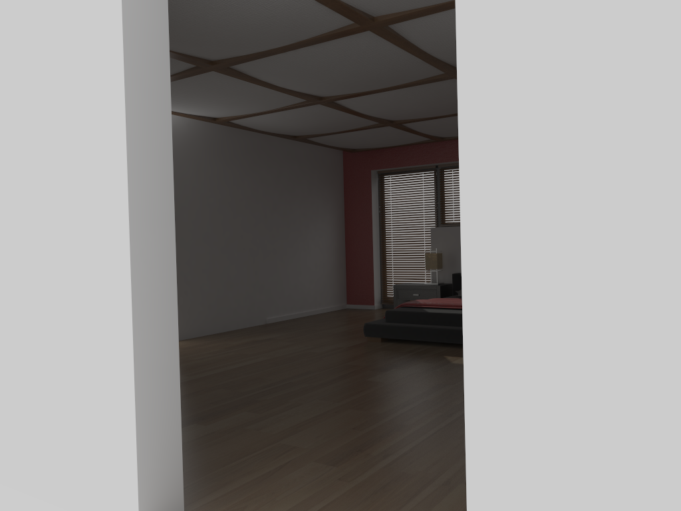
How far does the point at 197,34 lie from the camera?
366 cm

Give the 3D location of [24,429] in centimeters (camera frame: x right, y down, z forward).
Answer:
(-130, 72, 244)

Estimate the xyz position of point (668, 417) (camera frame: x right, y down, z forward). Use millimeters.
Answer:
(632, 312, 1135)

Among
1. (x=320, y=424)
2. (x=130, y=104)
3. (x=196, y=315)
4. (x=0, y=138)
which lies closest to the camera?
(x=130, y=104)

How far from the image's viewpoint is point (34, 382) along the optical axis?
7.82ft

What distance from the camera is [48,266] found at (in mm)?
2304

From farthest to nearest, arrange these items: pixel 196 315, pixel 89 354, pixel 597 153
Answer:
pixel 196 315 > pixel 89 354 > pixel 597 153

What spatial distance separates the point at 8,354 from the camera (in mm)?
2490

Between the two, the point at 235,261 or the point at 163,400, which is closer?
the point at 163,400

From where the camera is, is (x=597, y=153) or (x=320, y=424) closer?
(x=597, y=153)

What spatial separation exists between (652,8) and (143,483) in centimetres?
203

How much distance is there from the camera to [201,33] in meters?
3.63

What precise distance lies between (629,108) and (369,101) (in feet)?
15.2

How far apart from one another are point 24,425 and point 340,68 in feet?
10.5

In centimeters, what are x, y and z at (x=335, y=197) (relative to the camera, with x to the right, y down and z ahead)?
(-8, -88, 896)

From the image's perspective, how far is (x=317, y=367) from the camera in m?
4.82

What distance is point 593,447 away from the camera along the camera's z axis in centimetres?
121

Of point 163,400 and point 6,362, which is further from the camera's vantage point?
point 6,362

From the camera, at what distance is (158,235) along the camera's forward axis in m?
2.13

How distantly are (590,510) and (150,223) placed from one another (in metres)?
1.61

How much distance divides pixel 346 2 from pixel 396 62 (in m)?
1.13

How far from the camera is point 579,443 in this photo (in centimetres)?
123

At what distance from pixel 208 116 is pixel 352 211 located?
134 inches
